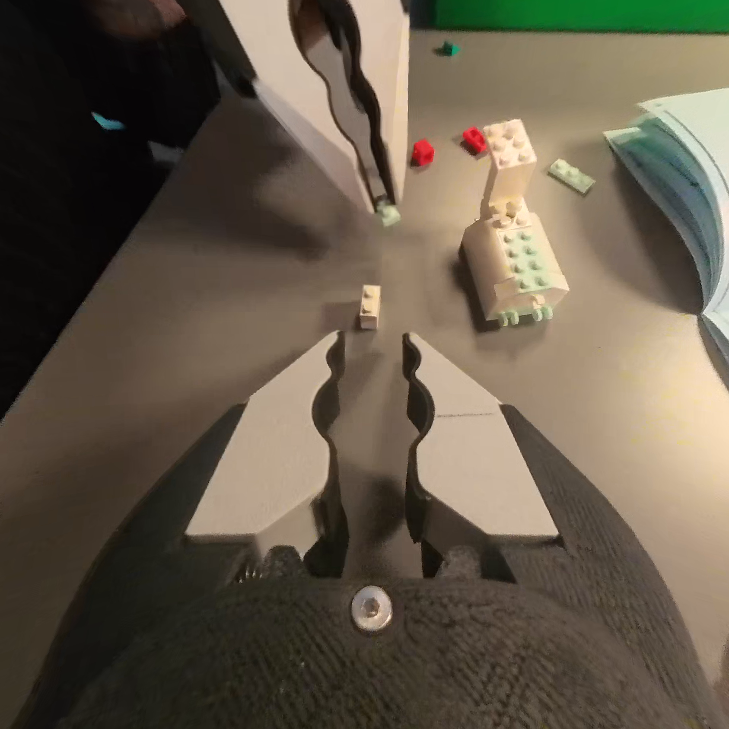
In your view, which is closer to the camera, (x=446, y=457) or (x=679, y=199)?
(x=446, y=457)

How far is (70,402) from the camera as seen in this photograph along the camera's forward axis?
161mm

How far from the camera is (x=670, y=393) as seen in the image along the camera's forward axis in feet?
0.48

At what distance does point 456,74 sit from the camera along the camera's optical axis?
0.745 ft

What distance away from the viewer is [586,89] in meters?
0.22

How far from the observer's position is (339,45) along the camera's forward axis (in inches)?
6.52

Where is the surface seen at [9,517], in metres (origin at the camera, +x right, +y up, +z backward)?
(-0.143, -0.062, -0.145)

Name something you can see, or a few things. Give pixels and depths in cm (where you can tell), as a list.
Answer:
- grey table (544, 423)
- small cream lego brick (370, 307): 15.4 cm
- open instruction booklet (723, 194): 14.6 cm

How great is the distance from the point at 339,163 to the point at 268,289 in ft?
0.22

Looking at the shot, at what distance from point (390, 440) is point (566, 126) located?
215 mm

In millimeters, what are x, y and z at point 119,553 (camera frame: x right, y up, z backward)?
(-43, -33, -62)

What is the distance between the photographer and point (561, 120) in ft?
0.68

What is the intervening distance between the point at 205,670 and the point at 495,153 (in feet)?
0.59

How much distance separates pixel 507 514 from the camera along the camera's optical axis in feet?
0.22

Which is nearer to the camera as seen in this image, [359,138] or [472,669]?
[472,669]

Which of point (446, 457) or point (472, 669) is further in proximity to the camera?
point (446, 457)

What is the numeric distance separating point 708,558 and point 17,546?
0.27m

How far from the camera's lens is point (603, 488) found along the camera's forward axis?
0.446ft
